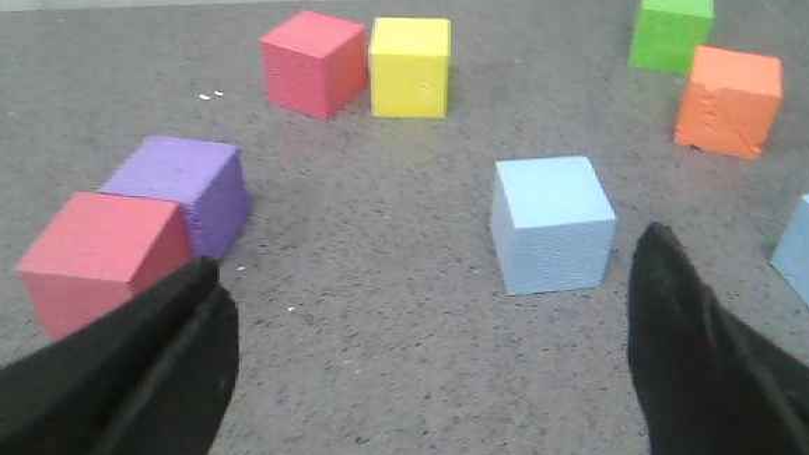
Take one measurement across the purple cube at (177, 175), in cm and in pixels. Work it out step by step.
Physical span ≈ 8.0 cm
Edge pixels: (137, 148), (245, 220)
Span in the image = √((245 - 137)² + (220 - 148)²) = 130 px
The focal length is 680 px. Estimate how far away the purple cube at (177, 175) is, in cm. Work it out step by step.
Distance = focal length × physical span / span in the image = 680 × 8.0 / 130 = 41.8 cm
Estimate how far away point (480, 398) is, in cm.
36.6
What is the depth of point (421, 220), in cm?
47.2
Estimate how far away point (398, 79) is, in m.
0.544
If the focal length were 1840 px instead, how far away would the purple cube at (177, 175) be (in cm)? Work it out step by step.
Distance = focal length × physical span / span in the image = 1840 × 8.0 / 130 = 113.2 cm
